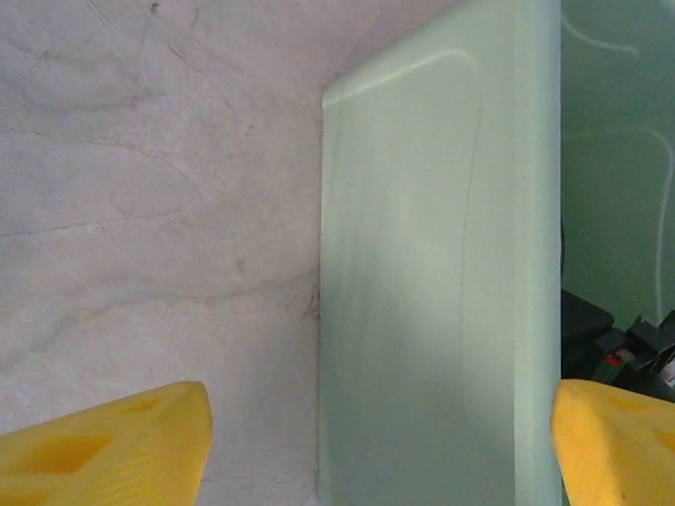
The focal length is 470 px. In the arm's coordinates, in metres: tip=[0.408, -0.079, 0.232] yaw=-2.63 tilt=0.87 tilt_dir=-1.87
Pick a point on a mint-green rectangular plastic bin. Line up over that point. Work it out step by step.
Mint-green rectangular plastic bin: pixel (573, 89)
Where the gripper would land: (125, 326)
Error right in the image: about 0.281 m
Error up in the image: about 0.167 m
Image right, in the arm's axes = (cos(yaw), sin(yaw)) = (cos(-2.63), sin(-2.63)) = (-0.872, -0.490)
Image up, in the arm's axes = (-sin(yaw), cos(yaw)) = (0.490, -0.872)
Move = error right * image right + error up * image up = 0.281 * (-0.872, -0.490) + 0.167 * (0.490, -0.872) = (-0.163, -0.283) m
Goal = tip + move = (0.408, -0.079) + (-0.163, -0.283) = (0.245, -0.362) m
Distance to move = sqrt((-0.163)^2 + (-0.283)^2) = 0.327 m
Lined up to begin with (within 0.02 m)? 0.327 >= 0.02, so no
